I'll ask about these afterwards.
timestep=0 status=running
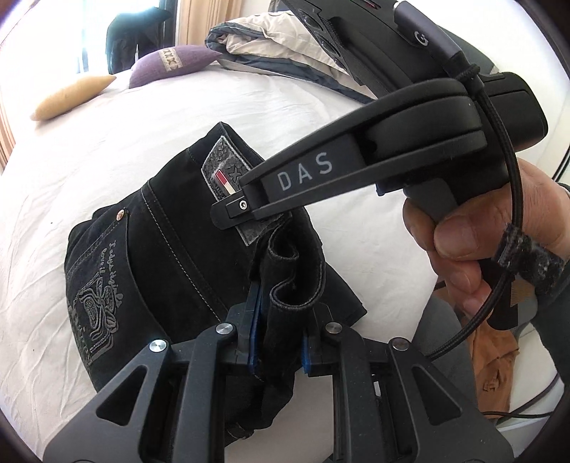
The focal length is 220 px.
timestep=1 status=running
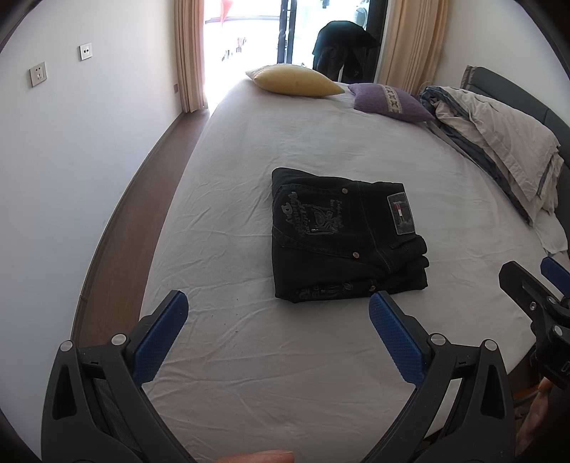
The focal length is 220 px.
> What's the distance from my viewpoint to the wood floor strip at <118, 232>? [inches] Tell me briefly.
Around 44.6 inches.
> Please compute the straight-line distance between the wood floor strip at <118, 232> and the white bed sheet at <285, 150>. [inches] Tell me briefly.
49.2 inches
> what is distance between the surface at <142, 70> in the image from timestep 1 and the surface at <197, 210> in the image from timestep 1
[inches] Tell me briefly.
Estimated: 61.4 inches.
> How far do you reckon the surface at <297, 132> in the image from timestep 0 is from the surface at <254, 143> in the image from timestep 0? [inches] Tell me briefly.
4.7 inches
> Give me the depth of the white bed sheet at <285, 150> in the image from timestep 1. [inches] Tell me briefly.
20.0 inches or so.
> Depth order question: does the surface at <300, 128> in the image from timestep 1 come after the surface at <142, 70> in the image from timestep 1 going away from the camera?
No.
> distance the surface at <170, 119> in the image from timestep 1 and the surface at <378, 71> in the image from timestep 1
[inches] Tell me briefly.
Approximately 94.0 inches.
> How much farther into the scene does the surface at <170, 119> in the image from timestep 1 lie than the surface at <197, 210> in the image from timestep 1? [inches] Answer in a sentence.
The surface at <170, 119> in the image from timestep 1 is farther by 56.1 inches.
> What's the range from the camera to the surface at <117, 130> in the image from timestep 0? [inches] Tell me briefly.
14.4 inches from the camera.
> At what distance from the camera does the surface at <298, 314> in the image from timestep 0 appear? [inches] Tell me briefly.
Around 3.1 inches.
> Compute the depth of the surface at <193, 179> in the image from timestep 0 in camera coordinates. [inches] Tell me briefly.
6.0 inches or so.
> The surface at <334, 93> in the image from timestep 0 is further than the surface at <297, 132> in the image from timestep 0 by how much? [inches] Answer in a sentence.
The gap is 14.3 inches.
